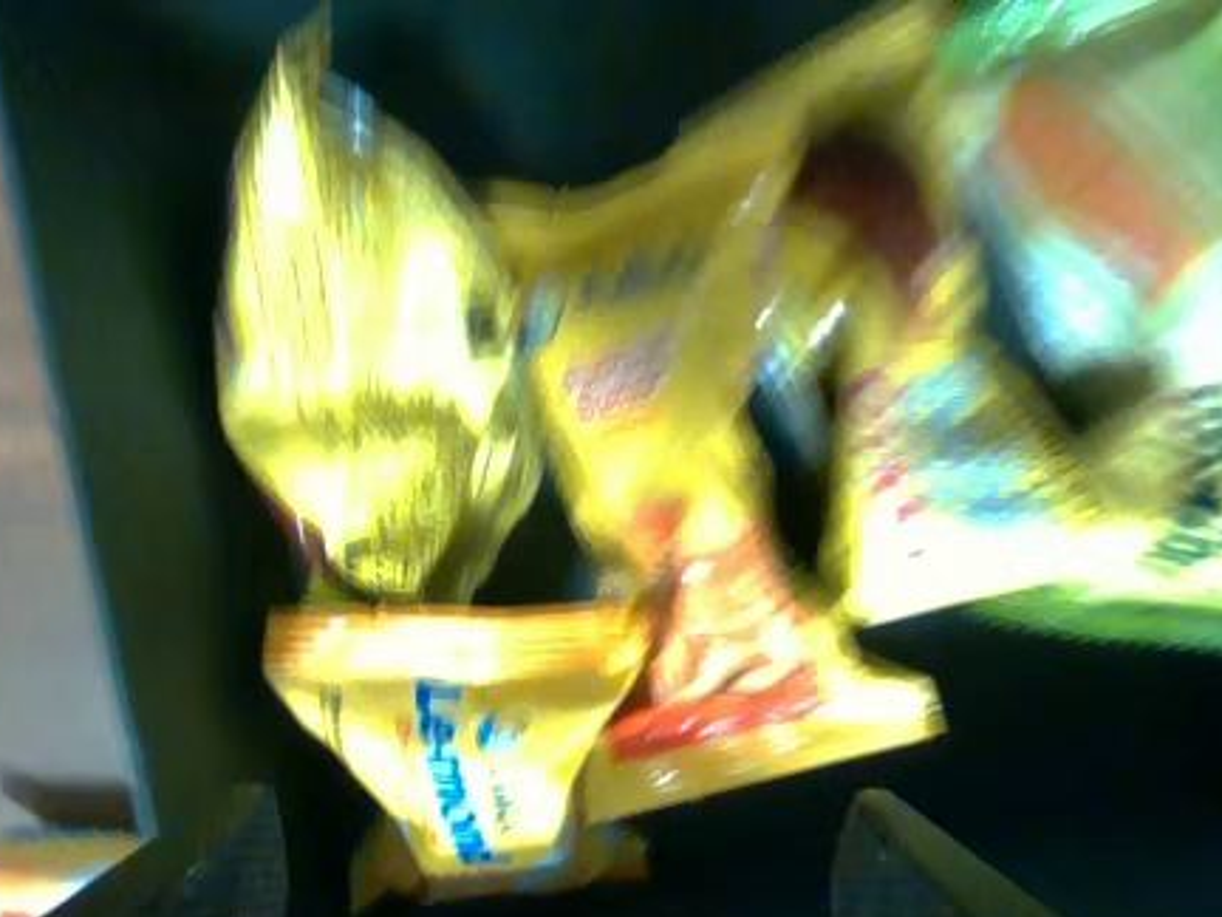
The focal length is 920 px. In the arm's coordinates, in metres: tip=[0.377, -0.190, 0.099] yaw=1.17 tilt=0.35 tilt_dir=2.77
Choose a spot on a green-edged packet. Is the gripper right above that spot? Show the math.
Green-edged packet: at (1098, 369)
Going straight down, the gripper lands at: (551, 660)
Offset right in the picture ≈ 0.102 m
Offset up in the picture ≈ 0.053 m
Picture right, in the arm's axes = (cos(yaw), sin(yaw)) = (cos(1.17), sin(1.17)) = (0.390, 0.921)
Picture up, in the arm's axes = (-sin(yaw), cos(yaw)) = (-0.921, 0.390)
Move = offset right · picture right + offset up · picture up = 0.102 · (0.390, 0.921) + 0.053 · (-0.921, 0.390) = (-0.009, 0.115) m
Goal = tip + move = (0.377, -0.190) + (-0.009, 0.115) = (0.368, -0.075) m
Distance to move = √((-0.009)² + 0.115²) = 0.115 m
Lined up (within 0.02 m)? 0.115 ≥ 0.02, so no
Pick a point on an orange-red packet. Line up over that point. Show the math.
Orange-red packet: at (711, 638)
Going straight down, the gripper lands at: (551, 660)
Offset right in the picture ≈ 0.027 m
Offset up in the picture ≈ 0.006 m
Picture right, in the arm's axes = (cos(yaw), sin(yaw)) = (cos(1.17), sin(1.17)) = (0.390, 0.921)
Picture up, in the arm's axes = (-sin(yaw), cos(yaw)) = (-0.921, 0.390)
Move = offset right · picture right + offset up · picture up = 0.027 · (0.390, 0.921) + 0.006 · (-0.921, 0.390) = (0.005, 0.027) m
Goal = tip + move = (0.377, -0.190) + (0.005, 0.027) = (0.382, -0.163) m
Distance to move = √(0.005² + 0.027²) = 0.027 m
Already lined up (within 0.02 m)? 0.027 ≥ 0.02, so no
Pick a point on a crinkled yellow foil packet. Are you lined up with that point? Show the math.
Crinkled yellow foil packet: at (371, 369)
Going straight down, the gripper lands at: (551, 660)
Offset right in the picture ≈ -0.034 m
Offset up in the picture ≈ 0.051 m
Picture right, in the arm's axes = (cos(yaw), sin(yaw)) = (cos(1.17), sin(1.17)) = (0.390, 0.921)
Picture up, in the arm's axes = (-sin(yaw), cos(yaw)) = (-0.921, 0.390)
Move = offset right · picture right + offset up · picture up = -0.034 · (0.390, 0.921) + 0.051 · (-0.921, 0.390) = (-0.060, -0.011) m
Goal = tip + move = (0.377, -0.190) + (-0.060, -0.011) = (0.317, -0.201) m
Distance to move = √((-0.060)² + (-0.011)²) = 0.061 m
Lined up (within 0.02 m)? 0.061 ≥ 0.02, so no
